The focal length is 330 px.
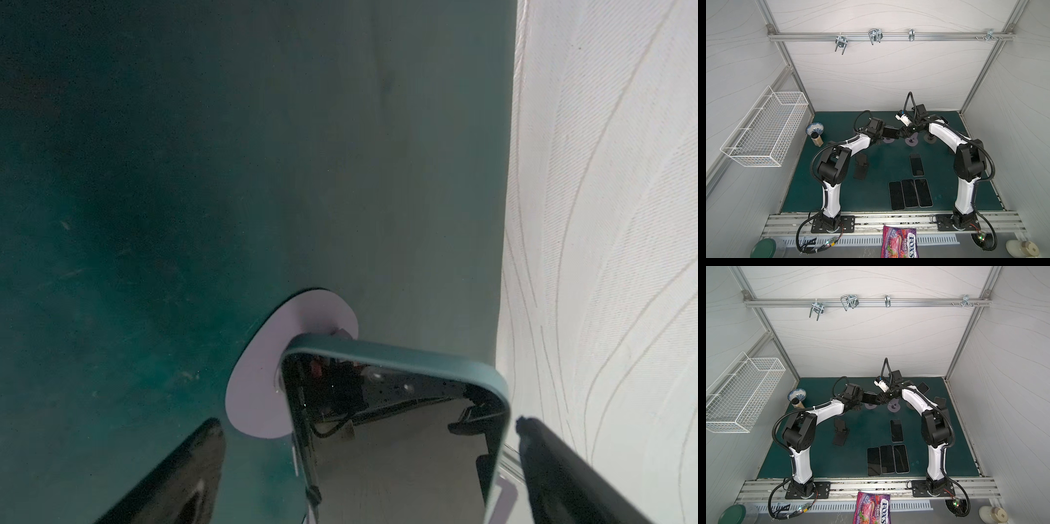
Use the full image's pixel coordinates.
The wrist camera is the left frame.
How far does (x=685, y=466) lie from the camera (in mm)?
374

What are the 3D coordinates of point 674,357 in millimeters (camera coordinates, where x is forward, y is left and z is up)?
(312, -324, -88)

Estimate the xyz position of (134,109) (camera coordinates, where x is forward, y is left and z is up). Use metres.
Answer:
(0.107, 0.067, 0.045)

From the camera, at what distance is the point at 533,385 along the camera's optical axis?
0.50m

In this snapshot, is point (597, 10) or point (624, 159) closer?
point (597, 10)

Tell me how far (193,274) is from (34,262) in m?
0.04

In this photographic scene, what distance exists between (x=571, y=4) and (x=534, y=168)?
128 mm

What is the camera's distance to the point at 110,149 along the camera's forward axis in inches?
4.16

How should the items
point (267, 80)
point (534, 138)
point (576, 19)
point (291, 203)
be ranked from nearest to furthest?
point (267, 80)
point (291, 203)
point (576, 19)
point (534, 138)

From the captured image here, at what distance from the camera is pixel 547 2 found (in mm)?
238

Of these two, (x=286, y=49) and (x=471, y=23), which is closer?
(x=286, y=49)

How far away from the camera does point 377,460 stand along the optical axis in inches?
4.63

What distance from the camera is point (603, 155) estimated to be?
0.868ft

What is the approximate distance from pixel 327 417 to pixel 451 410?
0.138 feet

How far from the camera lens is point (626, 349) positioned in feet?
1.14

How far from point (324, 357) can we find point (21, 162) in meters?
0.10

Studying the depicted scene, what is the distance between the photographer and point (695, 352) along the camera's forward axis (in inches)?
11.59

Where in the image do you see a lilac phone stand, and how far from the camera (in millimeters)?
[259,389], 178 millimeters
